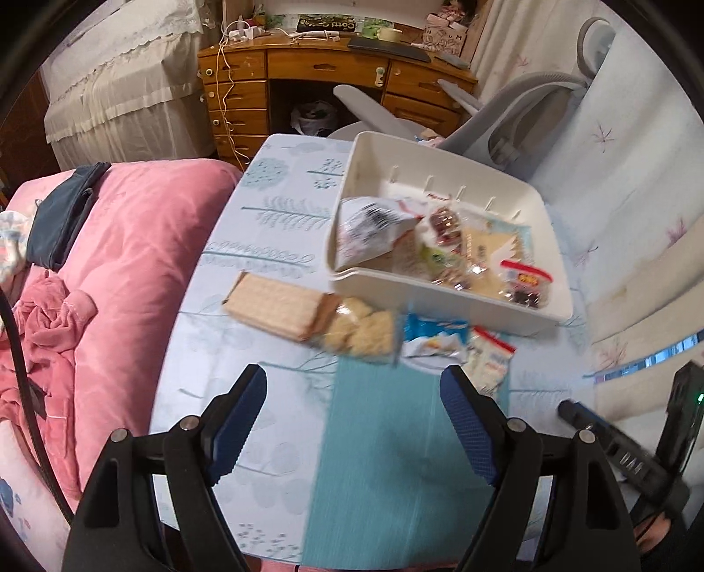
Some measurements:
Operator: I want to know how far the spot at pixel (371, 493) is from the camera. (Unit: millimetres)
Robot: 235 millimeters
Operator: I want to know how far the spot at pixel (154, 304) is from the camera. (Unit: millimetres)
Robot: 445 millimeters
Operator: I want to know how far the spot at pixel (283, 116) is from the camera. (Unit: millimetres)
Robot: 1147 millimeters
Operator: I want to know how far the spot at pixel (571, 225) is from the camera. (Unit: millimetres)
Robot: 439 millimeters
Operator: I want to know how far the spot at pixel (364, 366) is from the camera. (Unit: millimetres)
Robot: 297 millimeters
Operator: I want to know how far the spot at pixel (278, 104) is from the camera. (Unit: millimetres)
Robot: 1033 millimeters
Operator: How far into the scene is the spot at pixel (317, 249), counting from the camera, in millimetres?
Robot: 354 millimeters
